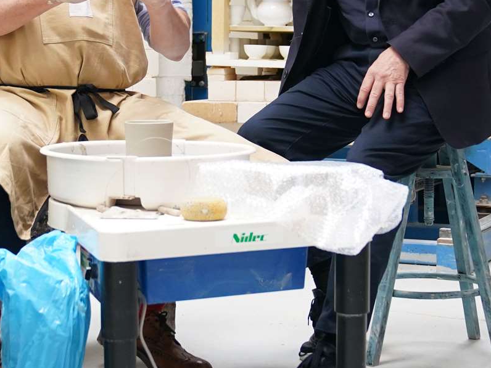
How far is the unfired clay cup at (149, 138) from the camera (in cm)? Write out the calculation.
Opposite edges: (124, 138), (173, 138)
Real size ~ 11.7 cm
Size in pixels = 173 - 124 = 49 px
Focal length ~ 980 px
Distance from the camera = focal length * real size / size in pixels = 980 * 11.7 / 49 = 234.0 cm
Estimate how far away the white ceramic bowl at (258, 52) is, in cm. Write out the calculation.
Opposite edges: (244, 51), (277, 53)
Real size ~ 17.8 cm
Size in pixels = sqrt((277 - 244)**2 + (53 - 51)**2) = 33 px
Distance from the camera = focal length * real size / size in pixels = 980 * 17.8 / 33 = 528.6 cm
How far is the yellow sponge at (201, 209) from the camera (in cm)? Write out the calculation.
Opposite edges: (180, 209), (227, 209)
Real size ~ 9.8 cm
Size in pixels = 227 - 180 = 47 px
Distance from the camera = focal length * real size / size in pixels = 980 * 9.8 / 47 = 204.3 cm
